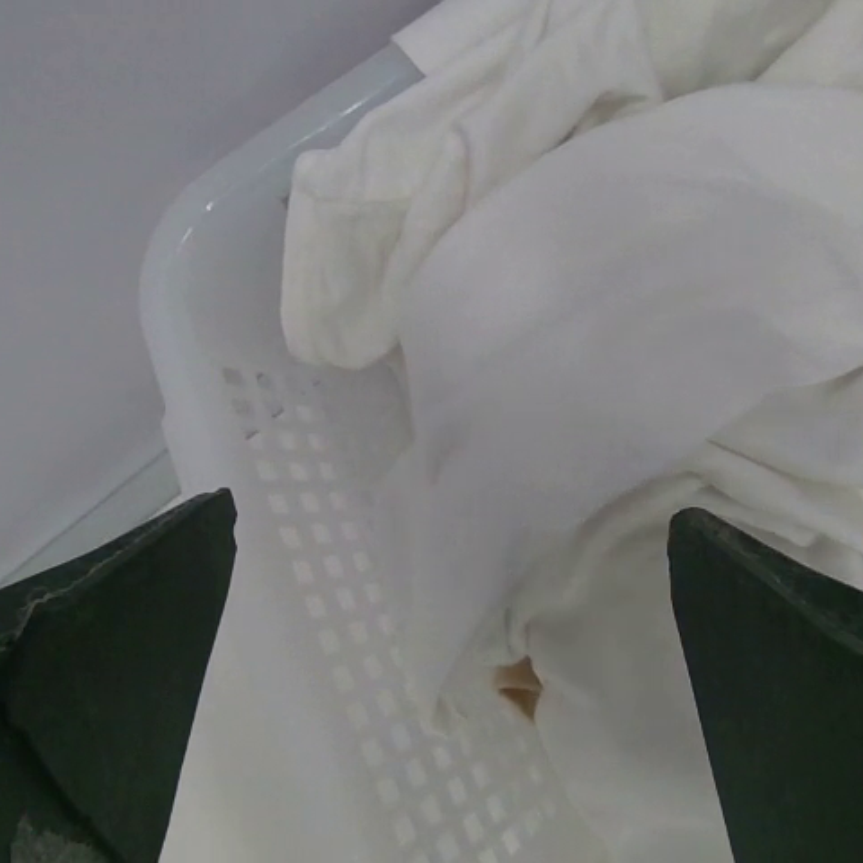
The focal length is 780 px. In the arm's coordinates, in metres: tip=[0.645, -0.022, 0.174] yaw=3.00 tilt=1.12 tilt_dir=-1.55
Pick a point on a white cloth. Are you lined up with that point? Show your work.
White cloth: at (545, 67)
Spot straight below the gripper: (513, 542)
Gap right in the image ~ 0.014 m
Gap up in the image ~ 0.124 m
Image right, in the arm's axes = (cos(yaw), sin(yaw)) = (cos(3.00), sin(3.00)) = (-0.990, 0.141)
Image up, in the arm's axes = (-sin(yaw), cos(yaw)) = (-0.141, -0.990)
Move = gap right * image right + gap up * image up = 0.014 * (-0.990, 0.141) + 0.124 * (-0.141, -0.990) = (-0.031, -0.121) m
New position = tip + move = (0.645, -0.022) + (-0.031, -0.121) = (0.614, -0.143) m
Distance to move = sqrt((-0.031)**2 + (-0.121)**2) = 0.125 m
Lined up (within 0.02 m)? 0.125 >= 0.02, so no
